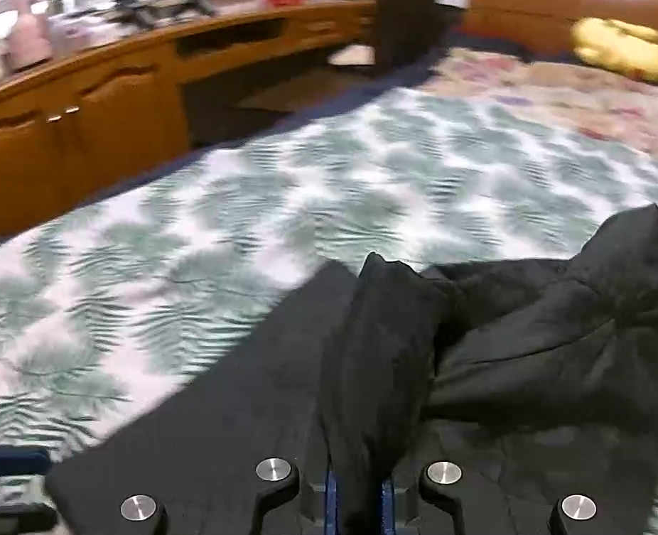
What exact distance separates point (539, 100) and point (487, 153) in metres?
0.53

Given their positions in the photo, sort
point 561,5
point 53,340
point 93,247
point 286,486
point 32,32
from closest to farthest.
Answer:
point 286,486, point 53,340, point 93,247, point 32,32, point 561,5

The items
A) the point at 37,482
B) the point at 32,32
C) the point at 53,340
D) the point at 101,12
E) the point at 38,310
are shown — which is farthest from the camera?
the point at 101,12

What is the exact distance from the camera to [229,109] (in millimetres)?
1454

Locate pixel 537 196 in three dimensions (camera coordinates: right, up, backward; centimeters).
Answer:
(30.5, 10.5, -58.6)

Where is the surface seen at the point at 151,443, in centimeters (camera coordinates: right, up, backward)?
(-11.6, -11.3, -25.1)

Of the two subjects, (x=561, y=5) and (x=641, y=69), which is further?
(x=561, y=5)

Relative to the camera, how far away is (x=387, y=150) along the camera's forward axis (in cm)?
73.5

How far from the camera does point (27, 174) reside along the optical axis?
90.6 cm

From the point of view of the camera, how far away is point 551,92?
3.734 ft

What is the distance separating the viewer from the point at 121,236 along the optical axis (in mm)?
576

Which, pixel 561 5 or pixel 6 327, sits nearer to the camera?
pixel 6 327

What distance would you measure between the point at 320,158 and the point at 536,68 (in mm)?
1031

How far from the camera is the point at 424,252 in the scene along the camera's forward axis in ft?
1.62

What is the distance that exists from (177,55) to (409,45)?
0.77m

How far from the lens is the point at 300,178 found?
2.198 feet

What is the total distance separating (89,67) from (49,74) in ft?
0.39

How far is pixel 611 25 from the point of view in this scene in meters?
1.15

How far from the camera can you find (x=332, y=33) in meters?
1.65

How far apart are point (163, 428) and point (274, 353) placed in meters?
0.10

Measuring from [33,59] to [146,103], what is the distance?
1.386 feet

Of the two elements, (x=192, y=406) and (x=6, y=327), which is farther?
(x=6, y=327)

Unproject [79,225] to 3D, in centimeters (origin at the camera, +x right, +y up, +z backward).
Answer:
(-37.3, 6.3, -57.6)
